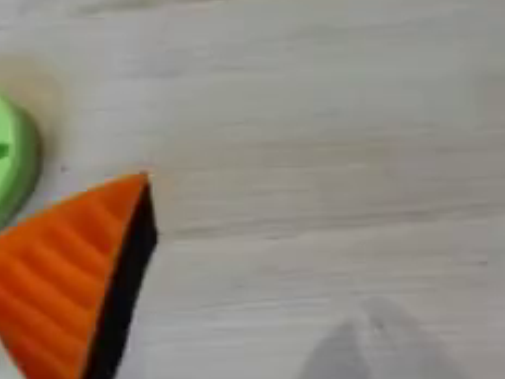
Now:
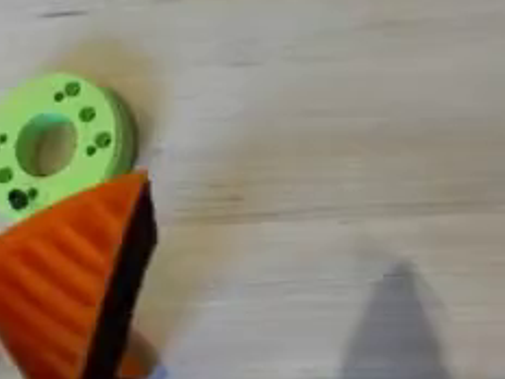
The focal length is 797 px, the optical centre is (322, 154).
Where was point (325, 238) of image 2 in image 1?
[248, 257]
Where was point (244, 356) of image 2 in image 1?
out of view
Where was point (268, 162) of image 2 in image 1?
[187, 176]
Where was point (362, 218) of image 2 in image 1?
[291, 234]
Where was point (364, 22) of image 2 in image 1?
[296, 31]
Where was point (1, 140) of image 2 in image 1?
out of view
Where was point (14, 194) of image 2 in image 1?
out of view
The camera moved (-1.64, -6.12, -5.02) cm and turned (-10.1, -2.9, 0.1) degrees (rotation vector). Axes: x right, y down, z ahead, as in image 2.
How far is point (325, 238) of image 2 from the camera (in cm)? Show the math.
In image 1: (248, 257)
Lens distortion: small
Without the rotation = (248, 257) rotated by (10.1, 2.9, -0.1) degrees = (289, 116)
Parallax in y = 116 - 238 = -122 px
Pixels from centre = 116 - 154 = -38 px
Depth = (focal length * move down - pixels from centre * move ahead) / parallax = (797 * (-6.12) - (-38) * (-5.02)) / (-122) = (-4877.64 - 190.76) / (-122) = -5068.4 / (-122) = 41.5 cm
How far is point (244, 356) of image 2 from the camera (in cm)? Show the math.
In image 1: out of view, so can't triangulate
Estimated depth ≈ 40.6 cm
